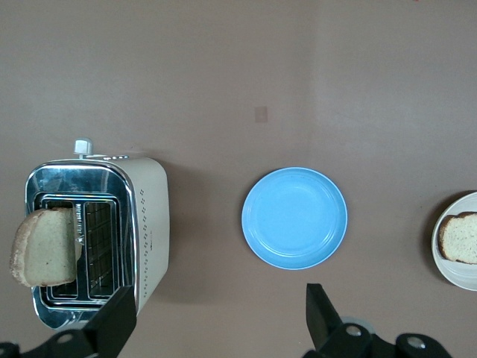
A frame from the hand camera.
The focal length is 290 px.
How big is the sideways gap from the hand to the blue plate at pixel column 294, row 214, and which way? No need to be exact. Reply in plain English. The left/right displacement of the blue plate at pixel column 294, row 214 relative to the tool tip is 11 centimeters right.
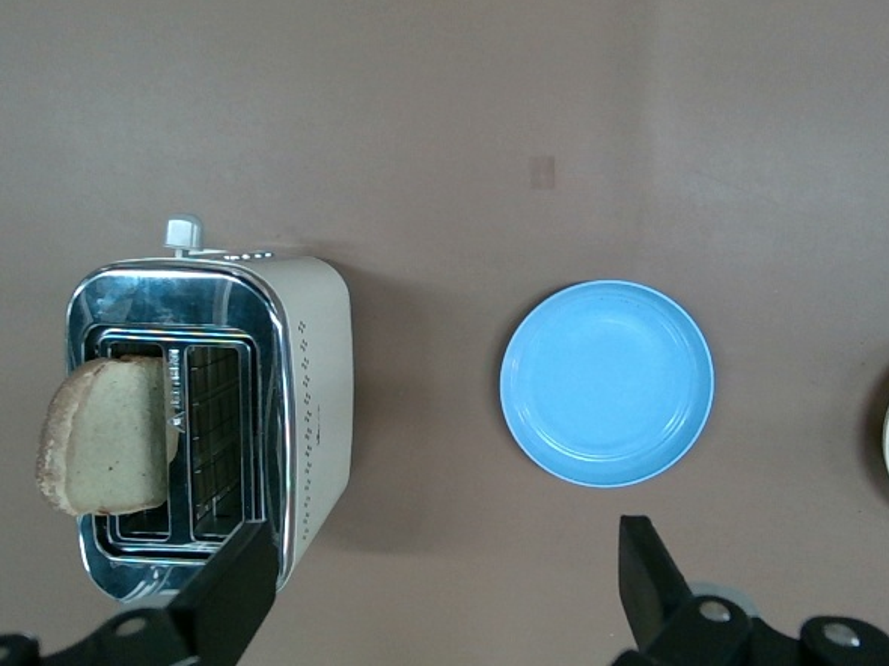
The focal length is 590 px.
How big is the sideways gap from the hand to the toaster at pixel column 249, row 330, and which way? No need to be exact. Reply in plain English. The left/right displacement of the toaster at pixel column 249, row 330 relative to the tool tip is 14 centimeters left.
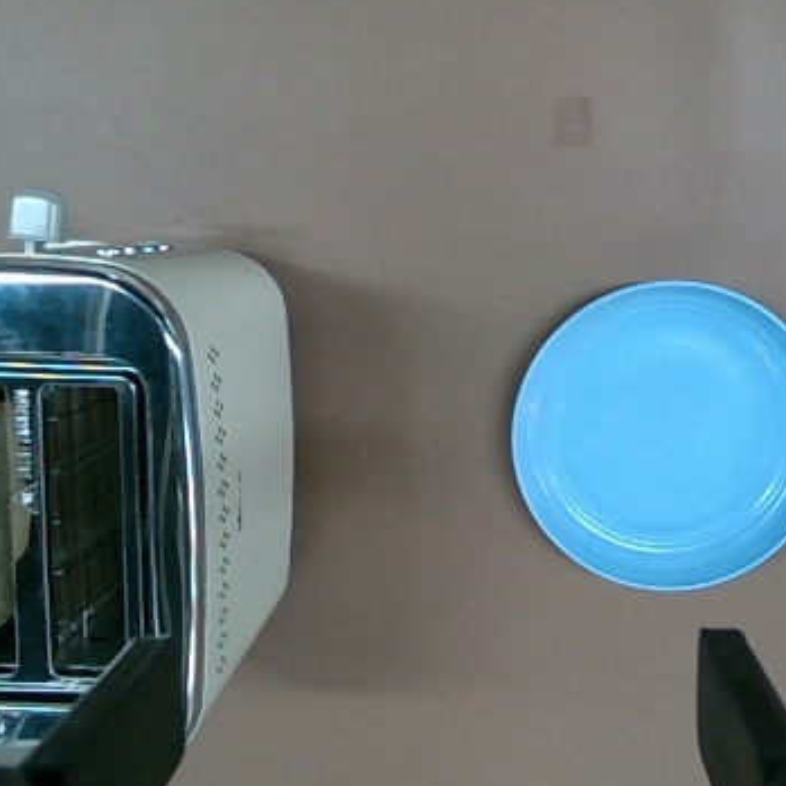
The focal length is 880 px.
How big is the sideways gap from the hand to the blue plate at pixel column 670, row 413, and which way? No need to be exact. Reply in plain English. The left/right displacement of the blue plate at pixel column 670, row 413 relative to the tool tip is 12 centimeters right.
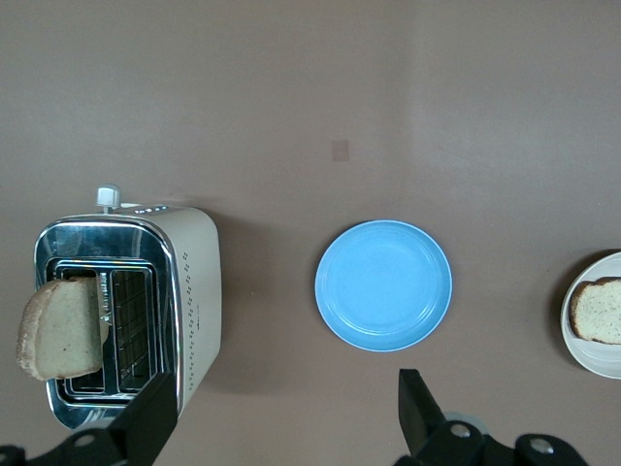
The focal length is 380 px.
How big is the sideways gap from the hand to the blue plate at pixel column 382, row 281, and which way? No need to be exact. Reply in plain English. The left/right displacement of the blue plate at pixel column 382, row 281 relative to the tool tip is 11 centimeters right.
